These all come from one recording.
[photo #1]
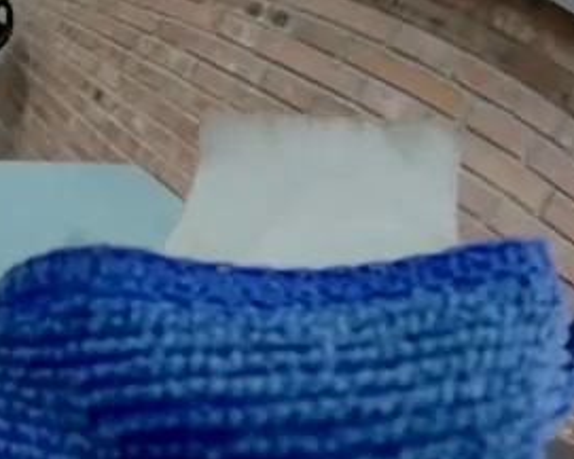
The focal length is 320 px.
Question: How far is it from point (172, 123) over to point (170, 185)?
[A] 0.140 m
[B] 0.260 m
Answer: [A]

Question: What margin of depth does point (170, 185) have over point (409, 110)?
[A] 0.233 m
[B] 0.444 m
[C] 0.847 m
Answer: [A]

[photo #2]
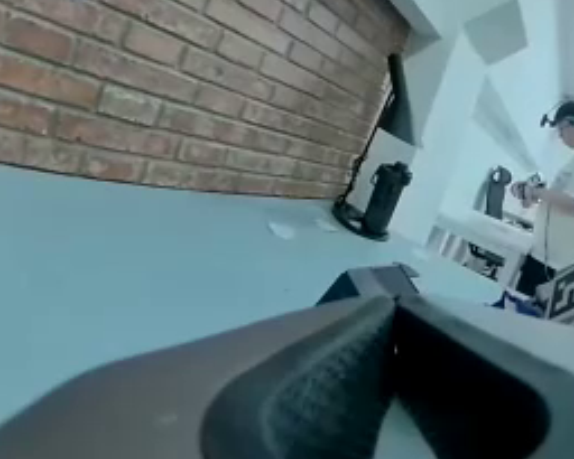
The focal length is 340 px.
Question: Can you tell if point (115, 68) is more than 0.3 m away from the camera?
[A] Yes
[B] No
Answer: [A]

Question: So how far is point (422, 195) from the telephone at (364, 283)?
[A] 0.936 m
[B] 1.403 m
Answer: [A]

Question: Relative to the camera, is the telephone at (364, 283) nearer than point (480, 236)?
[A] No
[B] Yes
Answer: [B]

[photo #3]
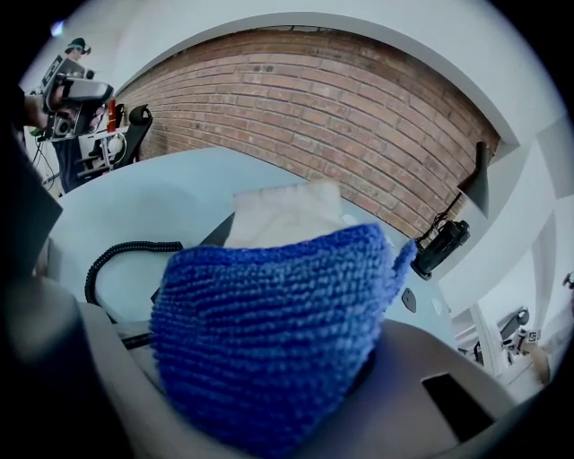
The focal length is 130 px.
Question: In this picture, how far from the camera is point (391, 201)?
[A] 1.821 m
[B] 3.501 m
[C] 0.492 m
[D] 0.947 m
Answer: [C]

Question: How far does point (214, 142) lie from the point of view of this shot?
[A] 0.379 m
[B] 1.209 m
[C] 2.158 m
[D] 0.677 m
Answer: [D]

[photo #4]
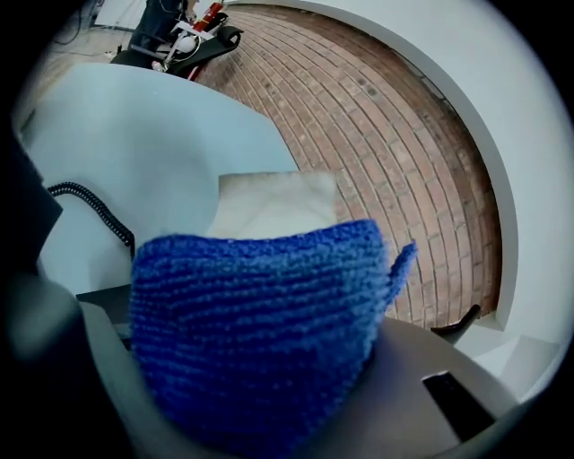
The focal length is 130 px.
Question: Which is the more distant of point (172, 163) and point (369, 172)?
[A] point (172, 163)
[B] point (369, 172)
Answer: [B]

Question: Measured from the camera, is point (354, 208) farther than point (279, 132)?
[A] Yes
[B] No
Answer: [B]

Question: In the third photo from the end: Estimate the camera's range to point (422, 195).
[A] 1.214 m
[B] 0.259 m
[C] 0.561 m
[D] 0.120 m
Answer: [A]

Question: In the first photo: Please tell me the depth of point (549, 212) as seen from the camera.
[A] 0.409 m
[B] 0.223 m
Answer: [A]

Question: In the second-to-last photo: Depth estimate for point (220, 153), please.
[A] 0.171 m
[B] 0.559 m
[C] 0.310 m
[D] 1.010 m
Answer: [B]

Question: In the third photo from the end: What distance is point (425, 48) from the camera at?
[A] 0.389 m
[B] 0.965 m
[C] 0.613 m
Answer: [B]

